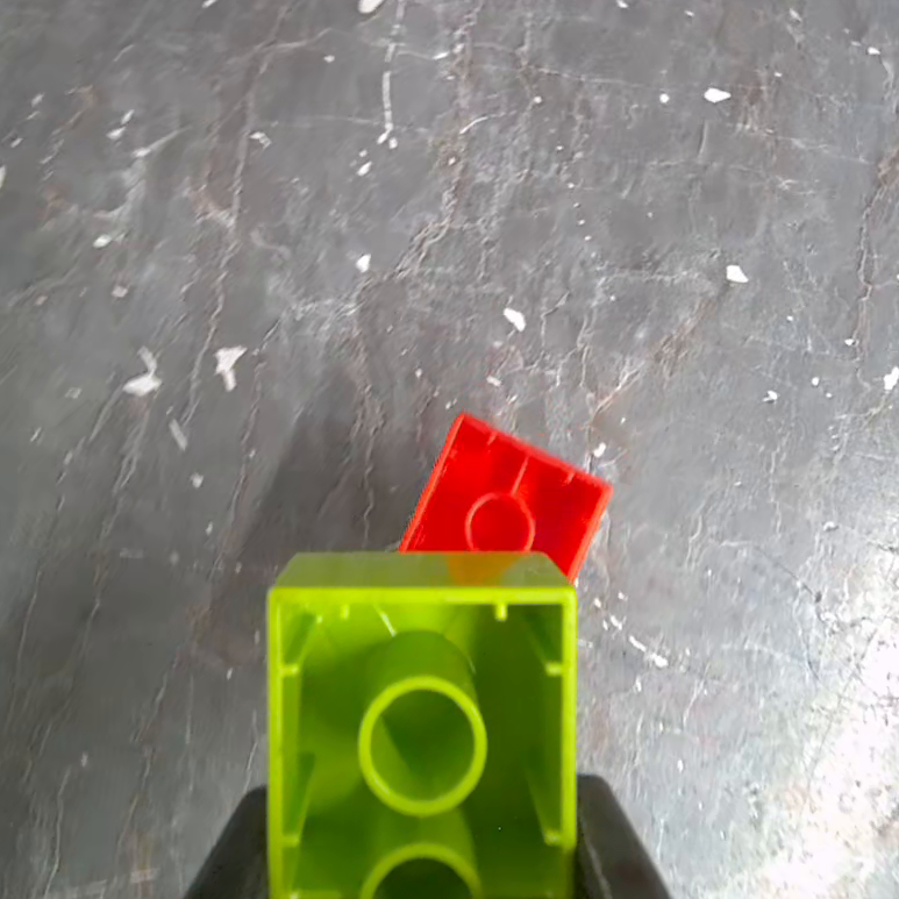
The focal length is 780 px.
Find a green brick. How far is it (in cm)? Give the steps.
Pixel: (422, 647)
Edges: (270, 839), (573, 839)
Span in pixels = 573 - 270 = 303 px
True span ~ 2.9 cm
Depth = focal length * true span / span in pixels = 780 * 2.9 / 303 = 7.5 cm
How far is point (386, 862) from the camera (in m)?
0.074
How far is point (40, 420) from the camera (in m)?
0.217
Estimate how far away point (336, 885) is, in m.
0.077
